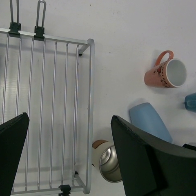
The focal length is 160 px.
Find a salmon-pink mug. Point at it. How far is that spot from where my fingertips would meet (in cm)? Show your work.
Where the fingertips would meet: at (69, 118), depth ~ 14.9 cm
Salmon-pink mug: at (165, 73), depth ~ 36.5 cm
Forward = object depth - fingertip depth = 36.5 - 14.9 = 21.6 cm
Right of the fingertips ~ 21.3 cm
Down from the fingertips ~ -7.6 cm
Straight-line distance = sqrt(forward**2 + right**2 + down**2) = sqrt(21.6**2 + 21.3**2 + (-7.6)**2) = 31.3 cm
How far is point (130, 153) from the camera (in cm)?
9.8
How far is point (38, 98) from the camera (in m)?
0.365
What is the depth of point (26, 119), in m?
0.148
